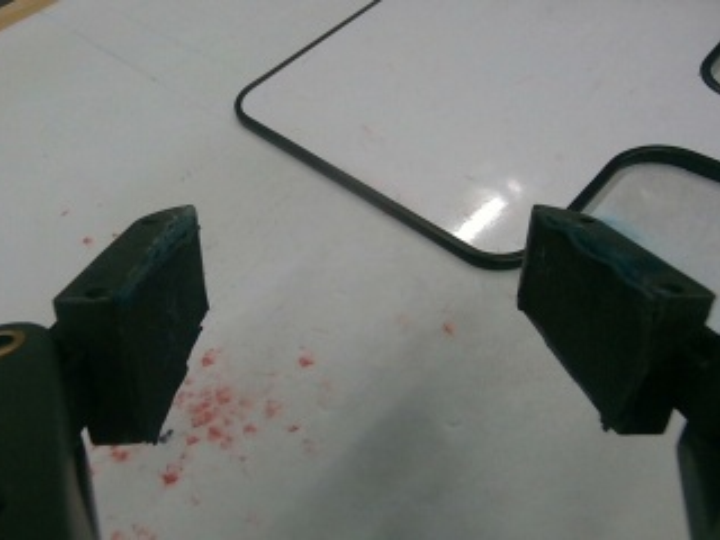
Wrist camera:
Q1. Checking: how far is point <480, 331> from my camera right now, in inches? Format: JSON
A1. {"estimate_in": 6.0}

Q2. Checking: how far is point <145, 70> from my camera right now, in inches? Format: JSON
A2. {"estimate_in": 10.4}

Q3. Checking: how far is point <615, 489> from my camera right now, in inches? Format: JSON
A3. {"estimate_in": 4.9}

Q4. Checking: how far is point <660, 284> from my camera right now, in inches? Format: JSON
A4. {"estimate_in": 3.0}

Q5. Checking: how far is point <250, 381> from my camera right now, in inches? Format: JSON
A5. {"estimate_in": 5.9}

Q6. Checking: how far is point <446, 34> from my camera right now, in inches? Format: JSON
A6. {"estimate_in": 9.5}

